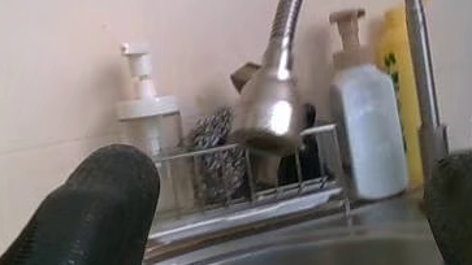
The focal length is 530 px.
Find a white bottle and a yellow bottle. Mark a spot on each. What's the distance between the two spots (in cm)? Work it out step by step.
White bottle: pixel (364, 108), depth ≈ 51.1 cm
Yellow bottle: pixel (393, 57), depth ≈ 55.1 cm
Gap in the image plane ≈ 6.5 cm
Depth gap = 55.1 - 51.1 = 4.0 cm
Straight-line distance = √(gap in the image plane² + depth gap²) = √(6.5² + 4.0²) = 7.6 cm
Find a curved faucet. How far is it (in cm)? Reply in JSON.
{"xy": [269, 114], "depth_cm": 27.7}
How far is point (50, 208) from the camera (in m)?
0.07
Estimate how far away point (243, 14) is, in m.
0.54
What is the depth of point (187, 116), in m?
0.52
